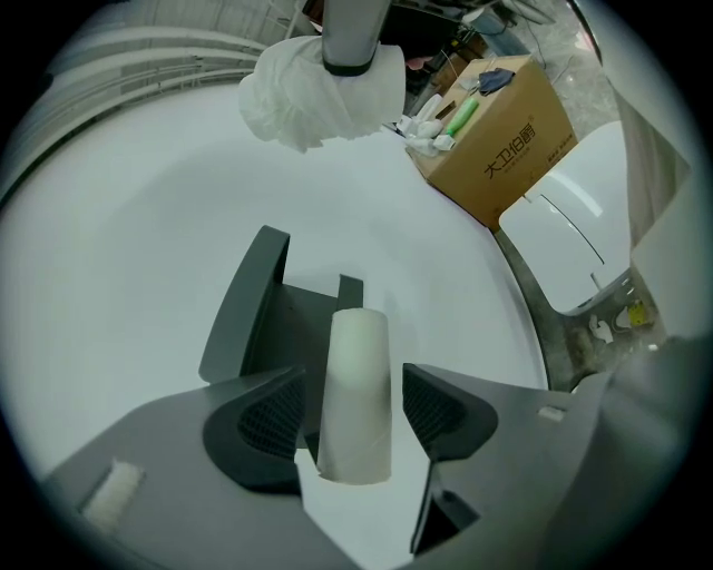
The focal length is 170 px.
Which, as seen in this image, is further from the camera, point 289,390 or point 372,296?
point 372,296

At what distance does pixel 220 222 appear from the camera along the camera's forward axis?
7.41 inches

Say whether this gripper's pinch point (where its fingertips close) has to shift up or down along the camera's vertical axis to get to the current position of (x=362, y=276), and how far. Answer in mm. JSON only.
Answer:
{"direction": "up", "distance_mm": 66}

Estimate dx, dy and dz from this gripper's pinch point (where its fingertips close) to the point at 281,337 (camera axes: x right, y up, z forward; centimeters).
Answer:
(-9.0, -0.4, 5.7)

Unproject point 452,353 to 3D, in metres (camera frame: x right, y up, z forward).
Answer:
(0.177, -0.128, 0.275)

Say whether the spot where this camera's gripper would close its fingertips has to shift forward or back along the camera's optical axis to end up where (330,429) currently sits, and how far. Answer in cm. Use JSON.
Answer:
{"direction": "back", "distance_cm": 3.5}

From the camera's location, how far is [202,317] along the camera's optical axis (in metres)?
0.135

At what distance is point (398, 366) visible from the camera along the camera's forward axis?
21.7cm

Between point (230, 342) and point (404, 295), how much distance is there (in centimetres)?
25.7

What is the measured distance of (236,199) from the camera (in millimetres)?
216

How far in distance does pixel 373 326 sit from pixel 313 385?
117 mm

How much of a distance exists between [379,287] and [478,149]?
87.2cm

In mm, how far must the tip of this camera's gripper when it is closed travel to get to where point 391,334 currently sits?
134

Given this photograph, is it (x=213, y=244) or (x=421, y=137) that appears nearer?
(x=213, y=244)

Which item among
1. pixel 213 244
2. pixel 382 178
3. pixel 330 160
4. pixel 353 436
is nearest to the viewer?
pixel 353 436

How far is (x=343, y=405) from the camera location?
79mm

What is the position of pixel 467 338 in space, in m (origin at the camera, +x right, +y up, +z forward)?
(0.235, -0.117, 0.314)

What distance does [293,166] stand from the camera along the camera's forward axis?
12.62 inches

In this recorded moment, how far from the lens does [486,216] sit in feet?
2.785

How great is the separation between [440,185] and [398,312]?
818 mm

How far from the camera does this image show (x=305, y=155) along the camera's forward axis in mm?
368

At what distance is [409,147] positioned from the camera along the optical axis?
0.936m

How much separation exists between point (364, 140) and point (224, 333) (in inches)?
36.90

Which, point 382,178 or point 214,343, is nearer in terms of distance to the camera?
point 214,343

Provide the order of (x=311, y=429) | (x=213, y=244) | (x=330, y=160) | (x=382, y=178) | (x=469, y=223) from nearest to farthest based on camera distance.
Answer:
(x=311, y=429), (x=213, y=244), (x=330, y=160), (x=382, y=178), (x=469, y=223)

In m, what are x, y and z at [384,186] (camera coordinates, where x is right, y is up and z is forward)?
(0.083, 0.299, 0.464)
